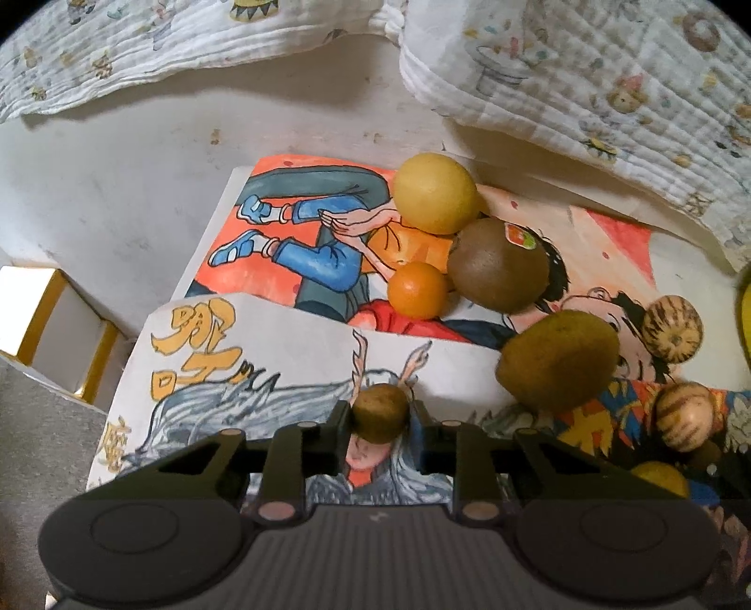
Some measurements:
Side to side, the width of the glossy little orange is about 3cm.
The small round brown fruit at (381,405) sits 14cm from the camera.
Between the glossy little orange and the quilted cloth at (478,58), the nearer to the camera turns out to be the quilted cloth.
